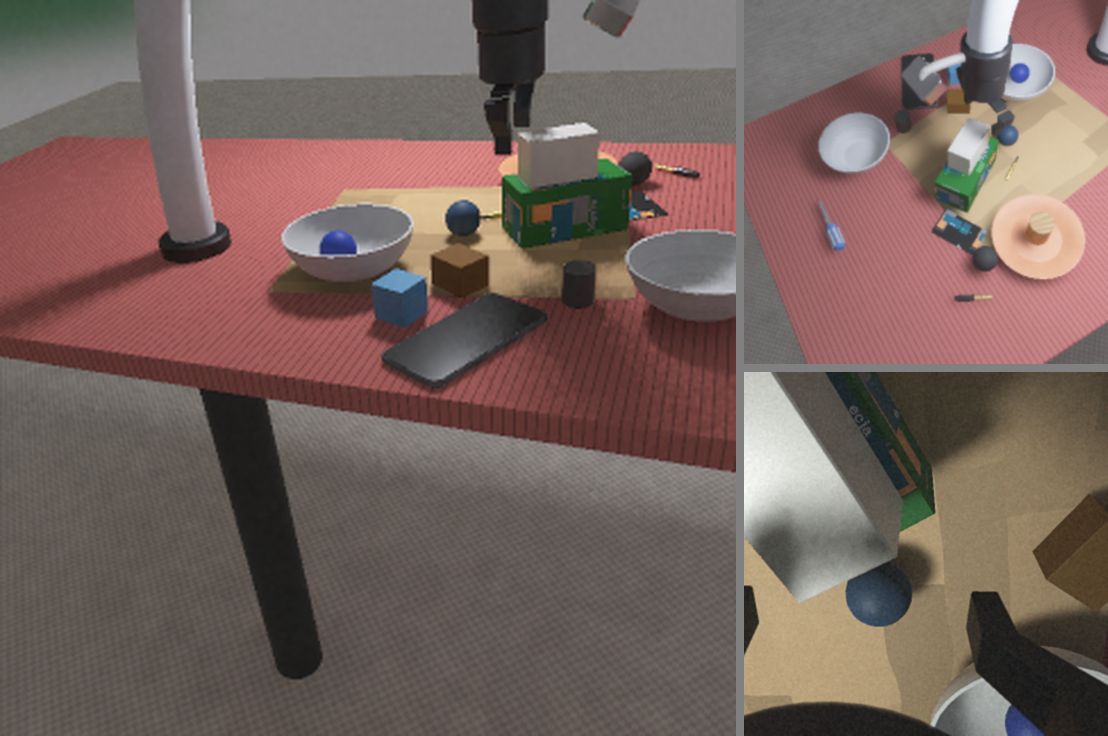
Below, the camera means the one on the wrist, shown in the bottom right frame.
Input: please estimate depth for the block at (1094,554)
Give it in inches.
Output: 9.1 inches.
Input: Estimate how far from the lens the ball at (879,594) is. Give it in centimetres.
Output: 23.7 centimetres.
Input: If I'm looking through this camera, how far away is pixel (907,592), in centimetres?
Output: 24.8 centimetres.
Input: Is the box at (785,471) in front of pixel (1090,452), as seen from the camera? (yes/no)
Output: Yes.
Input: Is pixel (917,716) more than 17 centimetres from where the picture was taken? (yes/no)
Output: Yes.
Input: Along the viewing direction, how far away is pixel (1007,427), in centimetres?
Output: 23.0 centimetres.
